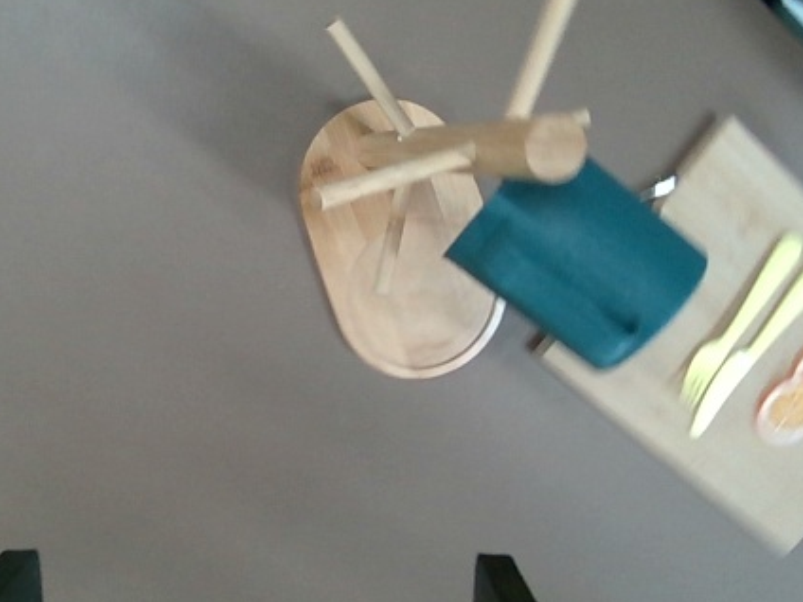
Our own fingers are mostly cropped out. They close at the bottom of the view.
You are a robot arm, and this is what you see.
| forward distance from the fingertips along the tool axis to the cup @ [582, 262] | 0.152 meters |
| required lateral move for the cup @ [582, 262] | right |
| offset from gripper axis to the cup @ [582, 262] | right: 0.128 meters, up: 0.073 meters |
